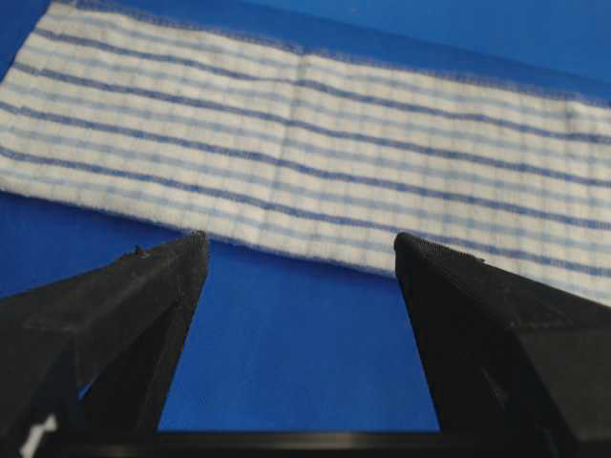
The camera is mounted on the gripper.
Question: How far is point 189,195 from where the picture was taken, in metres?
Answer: 0.322

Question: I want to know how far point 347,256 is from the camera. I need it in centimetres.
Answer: 31.1

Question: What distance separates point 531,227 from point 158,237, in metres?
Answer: 0.197

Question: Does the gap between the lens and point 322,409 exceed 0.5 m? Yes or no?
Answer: no

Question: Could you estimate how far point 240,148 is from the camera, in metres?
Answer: 0.336

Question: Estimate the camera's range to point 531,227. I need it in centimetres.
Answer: 32.4

